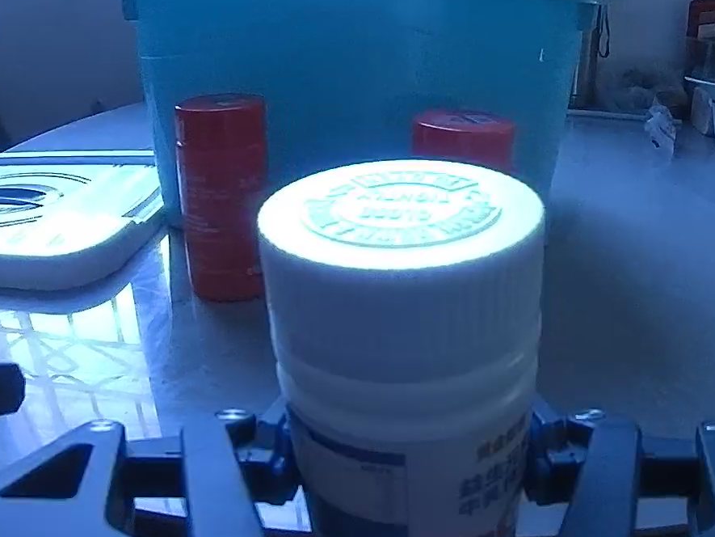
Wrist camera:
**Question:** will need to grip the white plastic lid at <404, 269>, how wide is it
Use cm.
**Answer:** 3.7 cm or so.

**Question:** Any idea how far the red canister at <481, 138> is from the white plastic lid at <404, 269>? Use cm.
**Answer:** My estimate is 18.8 cm.

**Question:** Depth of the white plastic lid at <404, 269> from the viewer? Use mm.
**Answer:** Its depth is about 70 mm.

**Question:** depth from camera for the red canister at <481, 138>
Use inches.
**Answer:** It's about 9.8 in away.

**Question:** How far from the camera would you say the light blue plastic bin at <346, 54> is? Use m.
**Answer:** The light blue plastic bin at <346, 54> sits about 0.328 m away.

